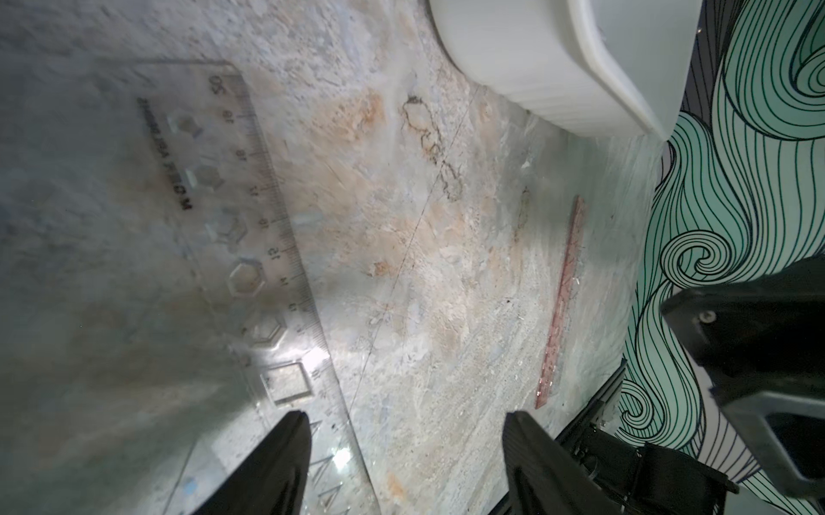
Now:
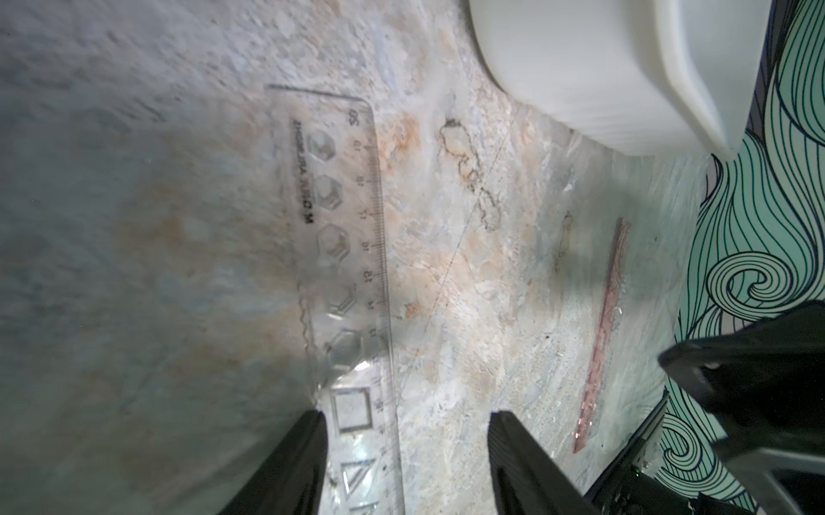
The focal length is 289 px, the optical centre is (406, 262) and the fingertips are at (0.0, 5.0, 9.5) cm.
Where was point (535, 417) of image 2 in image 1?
[498, 374]
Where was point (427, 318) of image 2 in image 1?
[395, 277]
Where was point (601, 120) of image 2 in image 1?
[549, 102]
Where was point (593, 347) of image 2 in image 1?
[552, 313]
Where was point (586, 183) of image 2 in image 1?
[543, 161]
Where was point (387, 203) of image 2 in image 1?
[356, 170]
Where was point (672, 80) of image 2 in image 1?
[590, 63]
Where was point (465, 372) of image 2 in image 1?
[432, 328]
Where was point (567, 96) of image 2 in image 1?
[516, 79]
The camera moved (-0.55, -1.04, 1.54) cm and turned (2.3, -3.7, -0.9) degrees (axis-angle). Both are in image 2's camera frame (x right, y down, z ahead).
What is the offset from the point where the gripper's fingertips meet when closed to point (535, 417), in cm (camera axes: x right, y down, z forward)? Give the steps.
In image 1: (498, 374)
Lens distortion: small
With the camera's turn undone = (498, 374) rotated by (-2.3, 3.7, 0.9) degrees = (519, 392)
Shift in y = 392 - 417 = -25 px
Pixels from centre = 392 - 262 = 130 px
Depth = (focal length * move down - pixels from centre * move ahead) / shift = (289 * (-1.04) - 130 * 1.54) / (-25) = (-300.56 - 200.2) / (-25) = -500.76 / (-25) = 20.0 cm
Right of the camera ~ 8.9 cm
Down from the camera ~ 10.1 cm
Offset = (right, down, depth) - fingertips = (8.9, 10.1, 20.0) - (0.0, 5.0, 9.5) = (8.9, 5.1, 10.5) cm
Between the fingers? no
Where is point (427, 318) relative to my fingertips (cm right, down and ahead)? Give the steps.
In image 1: (395, 277)
Lens distortion: small
With the camera's turn undone = (395, 277) rotated by (-2.3, 3.7, 0.9) degrees = (413, 289)
Shift in y = 289 - 318 = -29 px
Pixels from centre = 289 - 262 = 27 px
Depth = (focal length * move down - pixels from centre * move ahead) / shift = (289 * (-1.04) - 27 * 1.54) / (-29) = (-300.56 - 41.58) / (-29) = -342.14 / (-29) = 11.8 cm
Right of the camera ~ 0.9 cm
Down from the camera ~ 2.1 cm
Offset = (right, down, depth) - fingertips = (0.9, 2.1, 11.8) - (0.0, 5.0, 9.5) = (0.9, -2.9, 2.3) cm
Between the fingers? no
